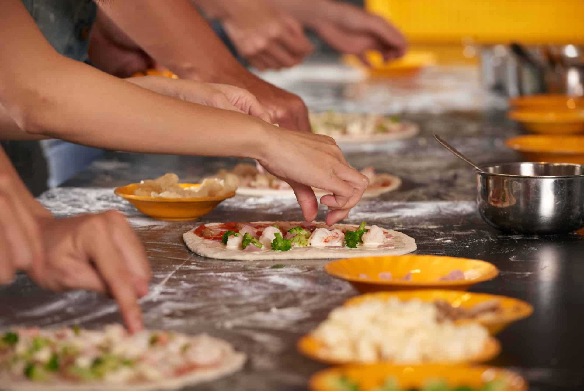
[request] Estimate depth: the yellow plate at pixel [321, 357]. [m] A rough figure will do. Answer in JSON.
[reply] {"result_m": 0.9}
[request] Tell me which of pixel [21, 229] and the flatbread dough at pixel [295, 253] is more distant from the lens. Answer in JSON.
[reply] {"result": "flatbread dough at pixel [295, 253]"}
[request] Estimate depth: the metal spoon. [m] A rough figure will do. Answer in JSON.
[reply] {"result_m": 1.4}
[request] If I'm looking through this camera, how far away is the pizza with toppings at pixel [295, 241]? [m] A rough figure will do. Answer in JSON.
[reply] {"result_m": 1.3}
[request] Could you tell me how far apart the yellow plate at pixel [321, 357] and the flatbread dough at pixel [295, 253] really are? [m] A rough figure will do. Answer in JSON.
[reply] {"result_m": 0.4}
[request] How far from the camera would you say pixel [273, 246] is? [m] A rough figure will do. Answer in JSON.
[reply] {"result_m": 1.3}
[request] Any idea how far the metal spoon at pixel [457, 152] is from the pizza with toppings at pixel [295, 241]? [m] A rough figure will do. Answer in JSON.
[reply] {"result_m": 0.2}
